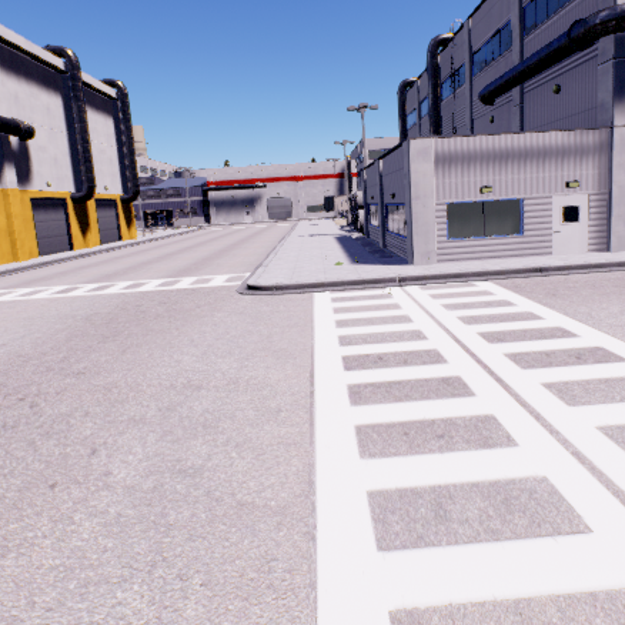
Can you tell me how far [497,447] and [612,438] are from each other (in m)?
1.37

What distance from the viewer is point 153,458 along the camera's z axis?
5.88m

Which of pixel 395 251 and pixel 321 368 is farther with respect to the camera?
pixel 395 251

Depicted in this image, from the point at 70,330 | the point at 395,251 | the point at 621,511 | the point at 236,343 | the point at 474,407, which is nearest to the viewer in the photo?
the point at 621,511

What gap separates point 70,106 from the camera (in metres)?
38.8

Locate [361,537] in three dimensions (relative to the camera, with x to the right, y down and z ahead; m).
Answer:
(0.45, 1.97, 4.26)

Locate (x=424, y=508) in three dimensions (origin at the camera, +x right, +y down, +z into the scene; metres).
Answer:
(1.08, 1.85, 4.54)

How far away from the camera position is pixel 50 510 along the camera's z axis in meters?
5.08

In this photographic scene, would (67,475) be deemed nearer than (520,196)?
Yes

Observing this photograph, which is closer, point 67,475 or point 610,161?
point 67,475

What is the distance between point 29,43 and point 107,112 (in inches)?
567

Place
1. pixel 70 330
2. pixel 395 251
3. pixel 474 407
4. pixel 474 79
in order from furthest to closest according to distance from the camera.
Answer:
pixel 474 79
pixel 395 251
pixel 70 330
pixel 474 407

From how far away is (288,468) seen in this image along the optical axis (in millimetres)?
5404

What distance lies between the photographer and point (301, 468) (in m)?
5.38

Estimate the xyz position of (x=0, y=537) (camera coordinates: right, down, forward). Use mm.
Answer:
(-2949, 2099, 4736)

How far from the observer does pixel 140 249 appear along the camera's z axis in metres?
40.2

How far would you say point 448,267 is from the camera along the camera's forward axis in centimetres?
1685

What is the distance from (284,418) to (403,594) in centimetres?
321

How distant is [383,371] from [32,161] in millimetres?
36406

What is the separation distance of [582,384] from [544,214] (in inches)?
508

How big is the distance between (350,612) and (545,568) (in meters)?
1.58

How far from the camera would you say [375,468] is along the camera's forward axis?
17.2 feet

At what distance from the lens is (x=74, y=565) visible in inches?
168
